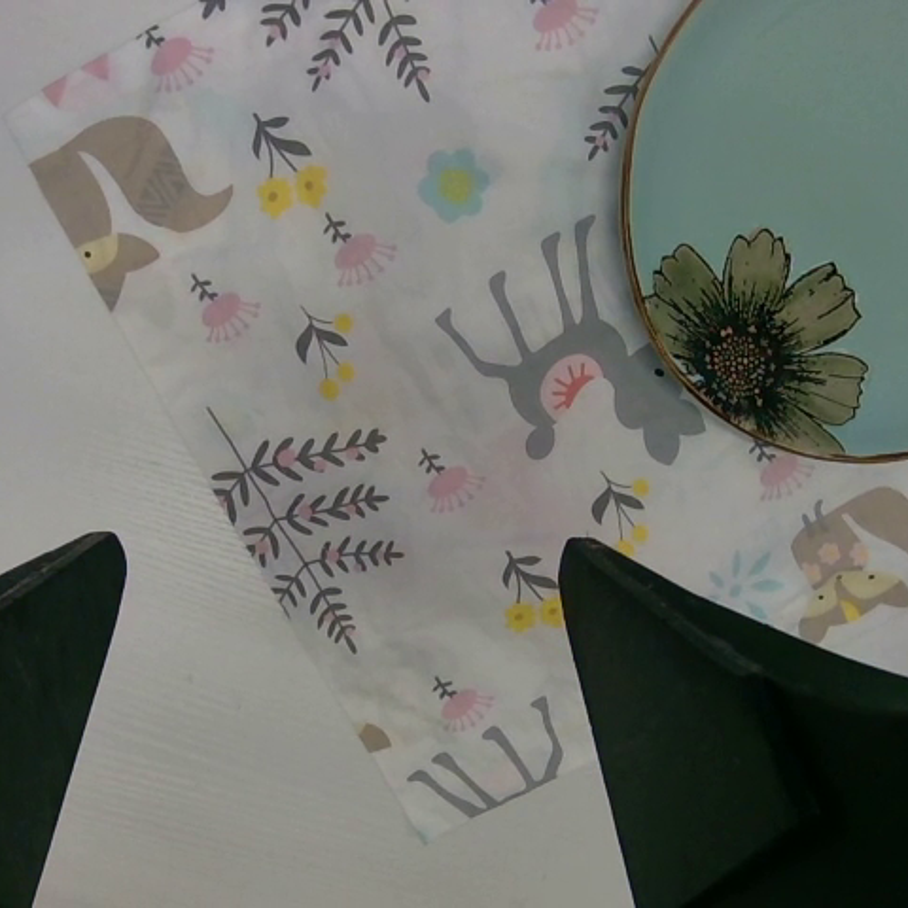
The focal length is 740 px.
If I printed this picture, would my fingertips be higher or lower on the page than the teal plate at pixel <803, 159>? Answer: Lower.
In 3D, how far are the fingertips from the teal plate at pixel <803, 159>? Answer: Approximately 25cm.
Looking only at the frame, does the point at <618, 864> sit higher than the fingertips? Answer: No.
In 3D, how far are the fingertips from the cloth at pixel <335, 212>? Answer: Approximately 17cm.
